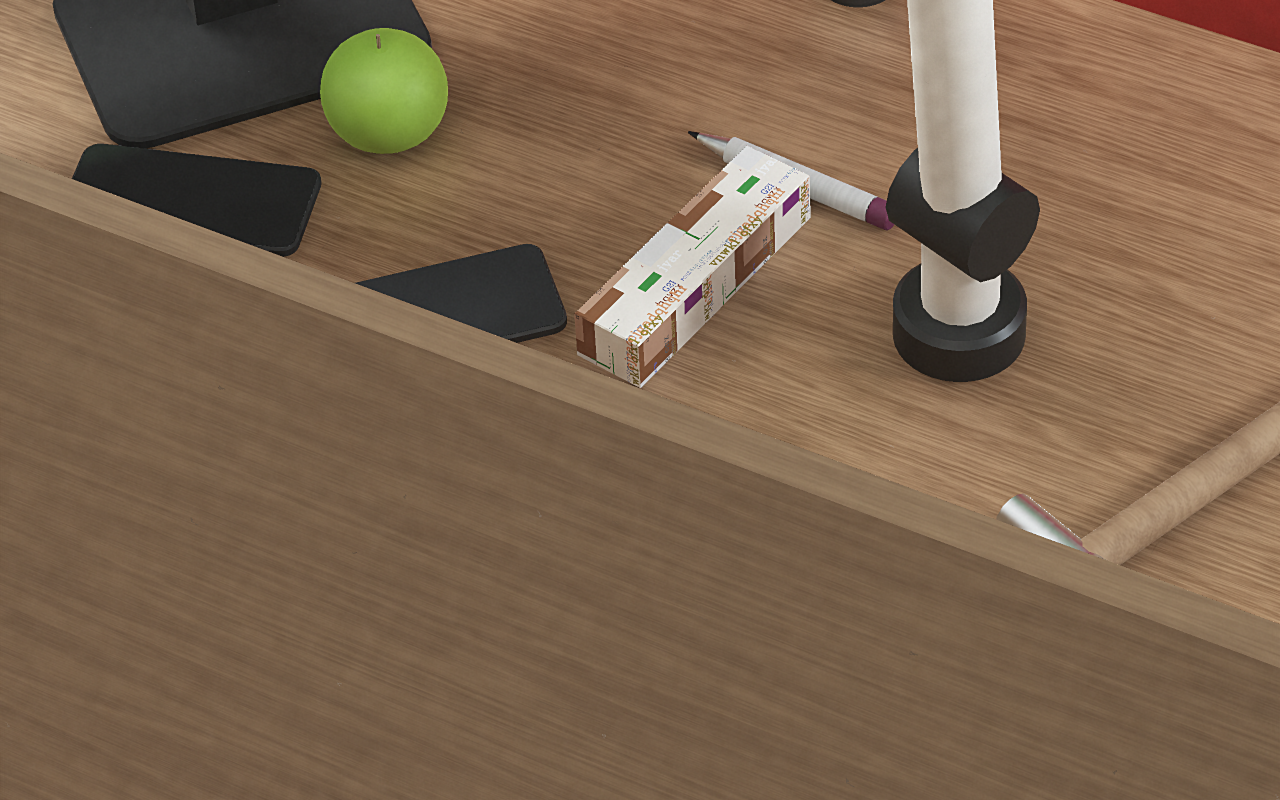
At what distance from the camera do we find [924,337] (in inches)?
94.28

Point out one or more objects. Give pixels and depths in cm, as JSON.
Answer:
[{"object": "box", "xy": [692, 266], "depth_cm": 243.6}]

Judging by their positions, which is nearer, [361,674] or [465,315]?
[361,674]

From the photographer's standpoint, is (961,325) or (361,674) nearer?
(361,674)

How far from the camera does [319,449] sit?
1758mm

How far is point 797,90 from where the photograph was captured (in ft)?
8.506

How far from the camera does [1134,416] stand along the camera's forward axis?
239.0 cm

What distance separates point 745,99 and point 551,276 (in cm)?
20.2

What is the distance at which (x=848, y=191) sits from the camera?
250.4 cm

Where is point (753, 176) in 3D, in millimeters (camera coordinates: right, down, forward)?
(70, -137, 2486)

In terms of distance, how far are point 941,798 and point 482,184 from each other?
3.016 feet

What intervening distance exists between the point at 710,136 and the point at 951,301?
9.47 inches

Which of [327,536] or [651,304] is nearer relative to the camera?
[327,536]

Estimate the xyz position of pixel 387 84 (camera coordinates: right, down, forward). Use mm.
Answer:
(-157, -196, 2513)

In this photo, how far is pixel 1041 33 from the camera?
2.621 metres

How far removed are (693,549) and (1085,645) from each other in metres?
0.178

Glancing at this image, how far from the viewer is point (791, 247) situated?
8.191ft

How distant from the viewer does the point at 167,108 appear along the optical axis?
2.589m
